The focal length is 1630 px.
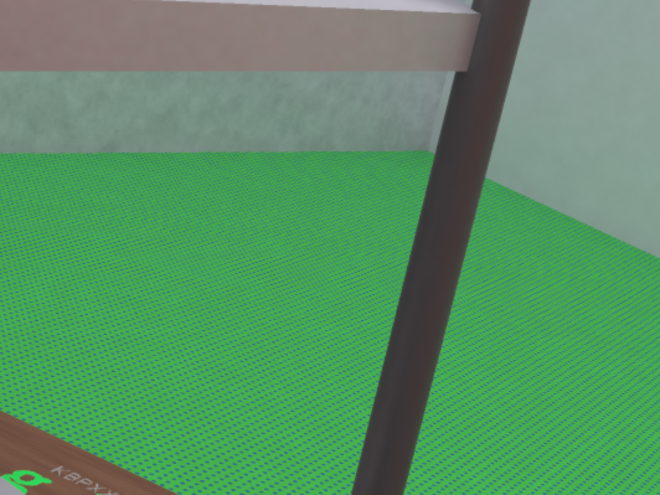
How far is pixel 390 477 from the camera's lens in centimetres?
45.5

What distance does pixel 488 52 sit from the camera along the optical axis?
1.377 feet

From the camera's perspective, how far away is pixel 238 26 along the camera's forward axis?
356 mm

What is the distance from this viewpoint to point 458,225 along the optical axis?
1.423 ft

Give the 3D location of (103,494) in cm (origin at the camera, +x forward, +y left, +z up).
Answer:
(62.1, 8.6, -9.4)

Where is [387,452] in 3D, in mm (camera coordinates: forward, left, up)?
(453, -16, -57)

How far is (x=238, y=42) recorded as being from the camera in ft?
1.17

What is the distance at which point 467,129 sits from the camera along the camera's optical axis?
426 millimetres

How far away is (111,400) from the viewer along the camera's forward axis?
282.3cm

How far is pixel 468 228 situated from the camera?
436 mm

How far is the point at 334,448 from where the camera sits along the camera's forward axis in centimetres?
283.7
